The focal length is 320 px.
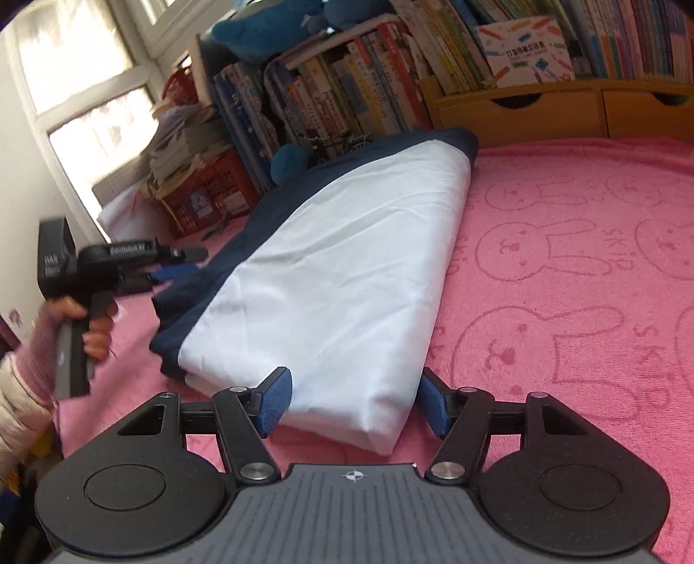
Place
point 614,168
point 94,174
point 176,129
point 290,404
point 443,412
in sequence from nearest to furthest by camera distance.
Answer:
point 443,412 → point 290,404 → point 614,168 → point 176,129 → point 94,174

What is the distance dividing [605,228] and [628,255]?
0.039 metres

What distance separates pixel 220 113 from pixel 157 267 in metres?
0.383

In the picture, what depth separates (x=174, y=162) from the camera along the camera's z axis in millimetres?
553

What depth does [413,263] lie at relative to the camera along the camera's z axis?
0.588ft

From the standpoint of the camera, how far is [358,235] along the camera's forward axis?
0.214m

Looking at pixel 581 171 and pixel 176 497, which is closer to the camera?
pixel 176 497

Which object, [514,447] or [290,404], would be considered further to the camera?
[290,404]

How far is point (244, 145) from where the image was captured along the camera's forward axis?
1.780 ft

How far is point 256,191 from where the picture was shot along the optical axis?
1.981ft

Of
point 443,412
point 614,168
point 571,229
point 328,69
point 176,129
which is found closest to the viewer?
point 443,412

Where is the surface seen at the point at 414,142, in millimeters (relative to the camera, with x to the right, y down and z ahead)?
(61, -160, 303)

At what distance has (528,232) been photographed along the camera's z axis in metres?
0.233

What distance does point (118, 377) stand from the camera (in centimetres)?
32.1

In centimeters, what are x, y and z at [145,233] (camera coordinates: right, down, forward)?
(-55.8, -17.4, 72.9)

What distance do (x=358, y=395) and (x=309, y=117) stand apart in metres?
0.524

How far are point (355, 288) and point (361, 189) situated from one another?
0.113 meters

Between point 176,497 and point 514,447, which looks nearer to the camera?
point 176,497

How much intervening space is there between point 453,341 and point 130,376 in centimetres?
35.2

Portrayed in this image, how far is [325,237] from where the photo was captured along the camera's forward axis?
229mm

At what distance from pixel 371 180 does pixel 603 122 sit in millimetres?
341

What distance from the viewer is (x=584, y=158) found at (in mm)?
288

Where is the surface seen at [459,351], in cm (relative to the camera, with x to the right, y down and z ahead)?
(6.0, 3.0, 17.7)
